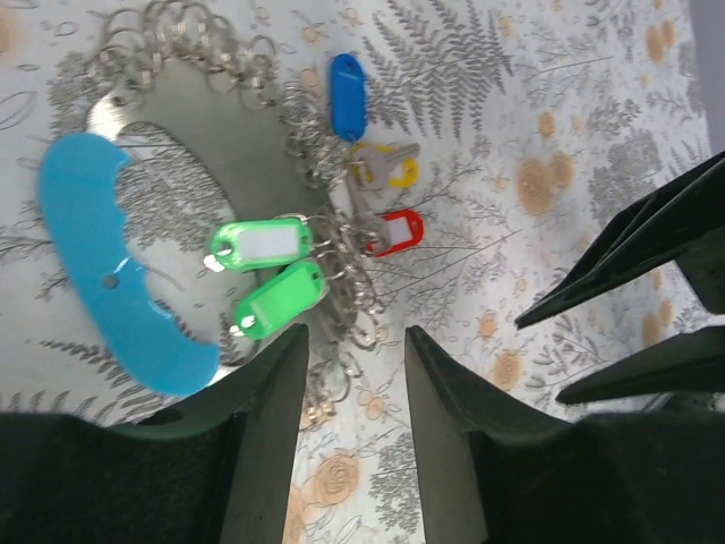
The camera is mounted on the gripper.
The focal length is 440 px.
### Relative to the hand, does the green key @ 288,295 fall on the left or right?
left

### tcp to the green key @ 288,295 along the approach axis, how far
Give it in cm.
4.8 cm

